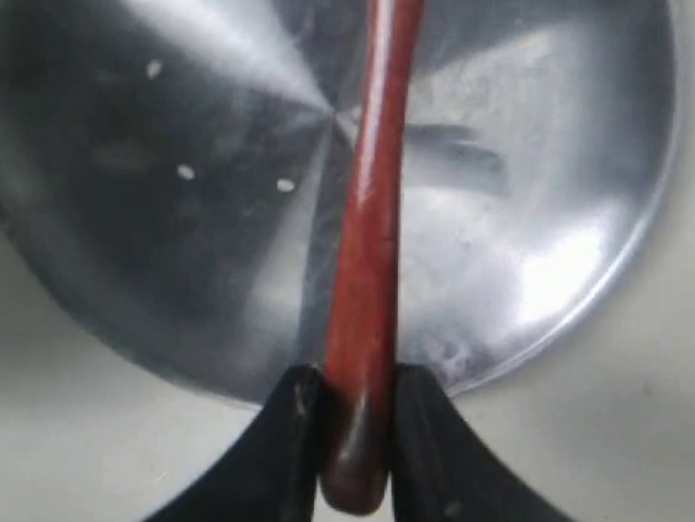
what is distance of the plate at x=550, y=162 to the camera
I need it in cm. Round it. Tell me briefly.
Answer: About 19 cm.
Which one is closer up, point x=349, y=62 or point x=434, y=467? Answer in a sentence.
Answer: That's point x=434, y=467.
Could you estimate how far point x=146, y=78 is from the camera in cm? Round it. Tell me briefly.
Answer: Depth: 18 cm.
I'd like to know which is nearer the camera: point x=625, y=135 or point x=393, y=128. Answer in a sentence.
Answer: The nearer one is point x=393, y=128.
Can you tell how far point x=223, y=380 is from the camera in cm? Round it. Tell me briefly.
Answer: Close to 20 cm.
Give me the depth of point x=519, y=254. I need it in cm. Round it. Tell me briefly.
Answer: Depth: 20 cm.
